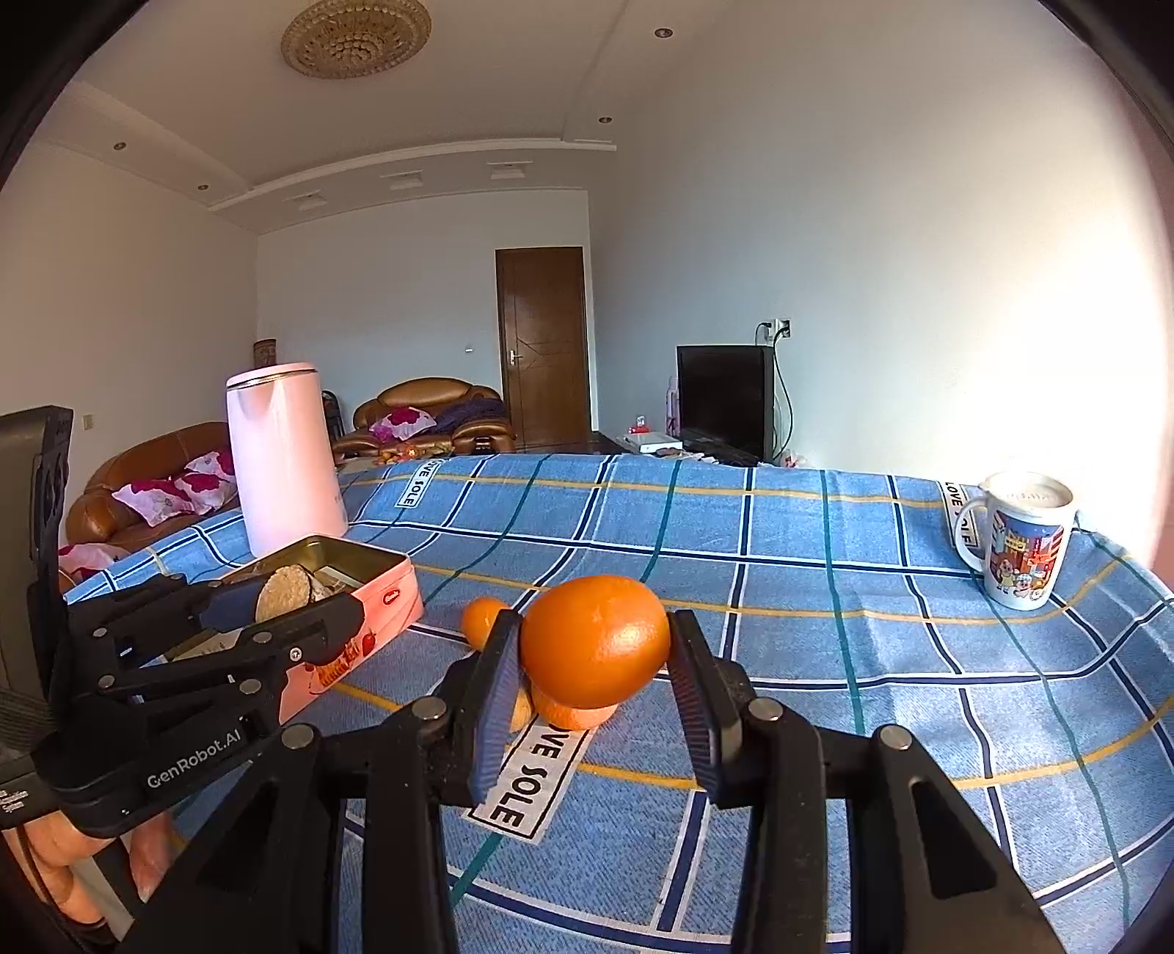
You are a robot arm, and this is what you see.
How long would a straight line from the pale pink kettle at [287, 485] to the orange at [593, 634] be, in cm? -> 46.9 cm
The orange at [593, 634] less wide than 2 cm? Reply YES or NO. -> NO
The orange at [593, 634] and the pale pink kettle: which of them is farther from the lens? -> the pale pink kettle
